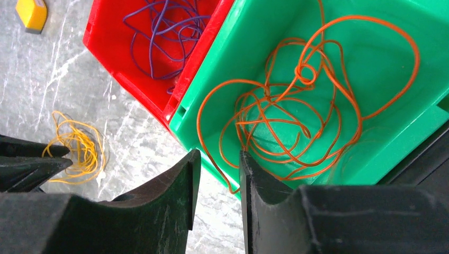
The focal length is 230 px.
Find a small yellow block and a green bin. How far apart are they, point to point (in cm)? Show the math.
Small yellow block: pixel (31, 12), depth ≈ 34.5 cm
Green bin: pixel (254, 32), depth ≈ 15.3 cm
Difference in the image plane ≈ 33.4 cm
Depth difference = 34.5 − 15.3 = 19.2 cm
Total distance = √(difference in the image plane² + depth difference²) = √(33.4² + 19.2²) = 38.5 cm
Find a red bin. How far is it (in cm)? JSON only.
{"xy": [132, 79], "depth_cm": 23.8}
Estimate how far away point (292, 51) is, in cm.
19.5
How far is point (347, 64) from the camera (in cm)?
17.7
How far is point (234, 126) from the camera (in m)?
0.223
